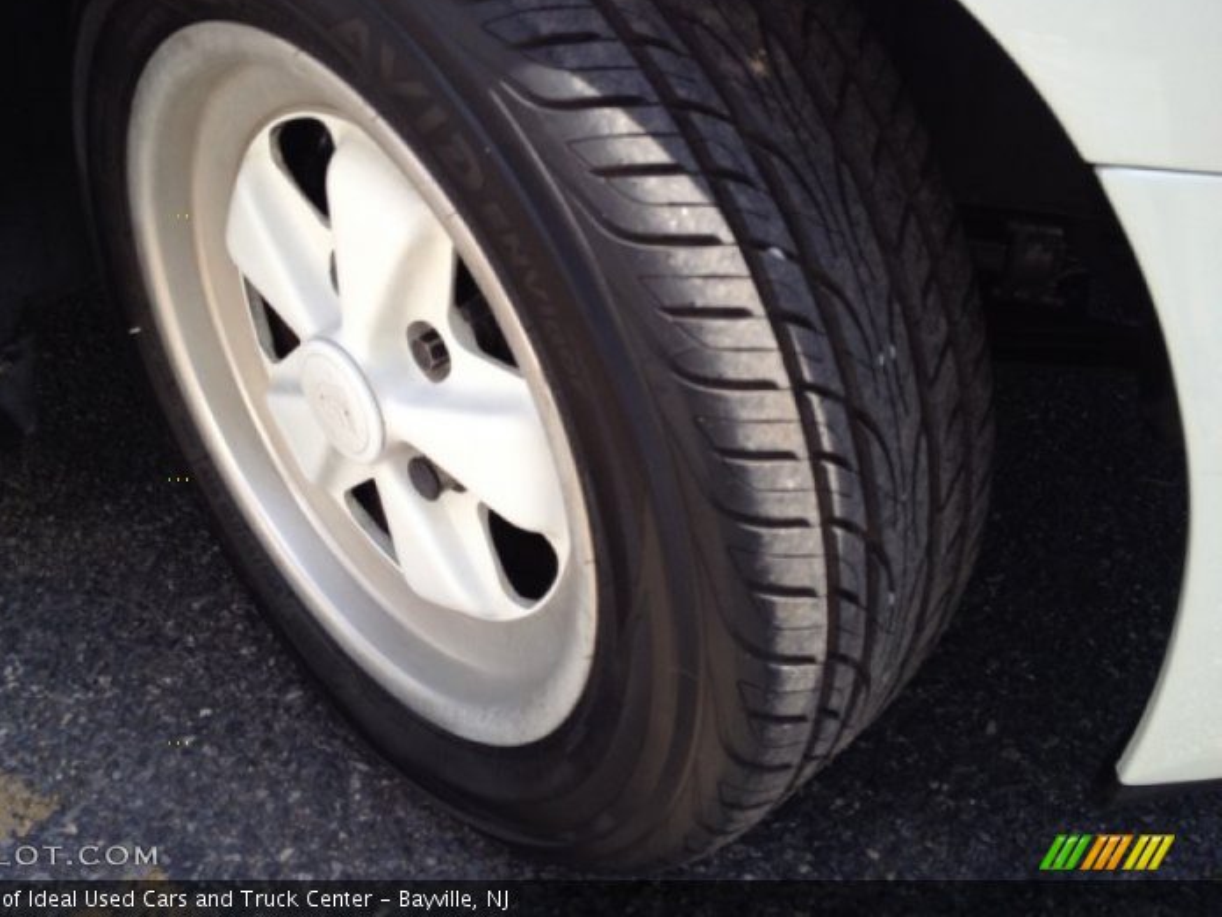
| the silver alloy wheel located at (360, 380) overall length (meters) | 0.4 |
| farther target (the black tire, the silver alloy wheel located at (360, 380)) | silver alloy wheel |
